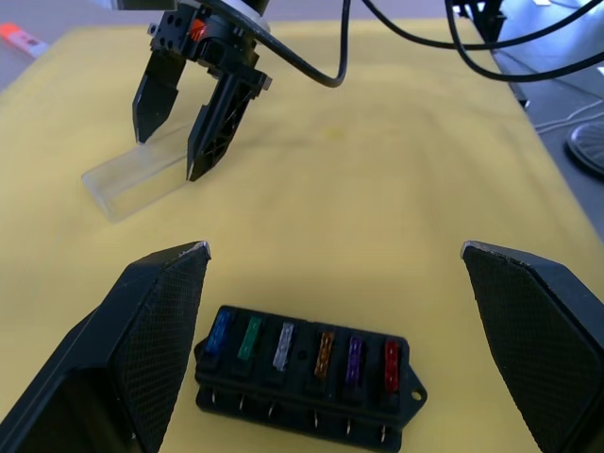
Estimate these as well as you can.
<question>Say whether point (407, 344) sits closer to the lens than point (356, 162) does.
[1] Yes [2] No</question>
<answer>[1]</answer>
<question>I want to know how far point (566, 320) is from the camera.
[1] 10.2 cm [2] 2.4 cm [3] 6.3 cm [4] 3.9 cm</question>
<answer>[3]</answer>
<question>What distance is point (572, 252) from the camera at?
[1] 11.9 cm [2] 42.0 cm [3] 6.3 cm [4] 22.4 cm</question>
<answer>[4]</answer>
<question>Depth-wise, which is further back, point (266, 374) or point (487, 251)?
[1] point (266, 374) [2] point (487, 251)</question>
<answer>[1]</answer>
